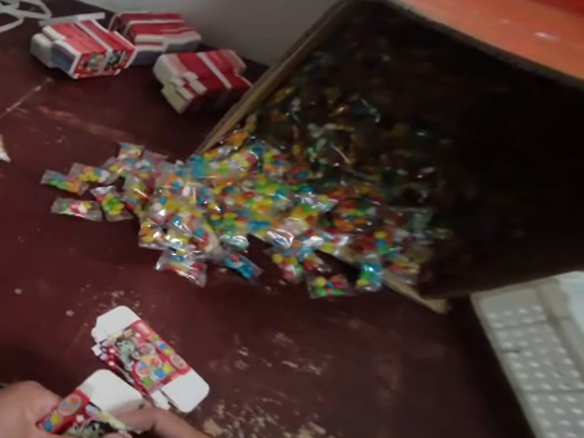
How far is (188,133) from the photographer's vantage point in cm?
69.5

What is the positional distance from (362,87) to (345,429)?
595 millimetres

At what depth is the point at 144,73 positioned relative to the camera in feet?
2.48

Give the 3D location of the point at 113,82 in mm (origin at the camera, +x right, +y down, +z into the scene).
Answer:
(-263, -315, 702)

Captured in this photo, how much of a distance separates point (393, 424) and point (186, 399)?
23.5 cm

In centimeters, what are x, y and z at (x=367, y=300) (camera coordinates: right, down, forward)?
(8.5, 13.7, 66.5)

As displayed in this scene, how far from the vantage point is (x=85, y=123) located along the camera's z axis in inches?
23.76

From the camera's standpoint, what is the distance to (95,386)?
0.891 ft

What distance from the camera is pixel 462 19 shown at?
461mm

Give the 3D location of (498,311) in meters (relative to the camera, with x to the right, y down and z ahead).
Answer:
(0.219, 0.154, 0.726)

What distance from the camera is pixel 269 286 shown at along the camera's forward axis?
0.58 metres

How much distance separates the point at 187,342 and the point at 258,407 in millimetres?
103

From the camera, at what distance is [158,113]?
27.85 inches

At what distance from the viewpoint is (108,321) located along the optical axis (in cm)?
42.2

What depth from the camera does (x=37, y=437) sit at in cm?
23.0
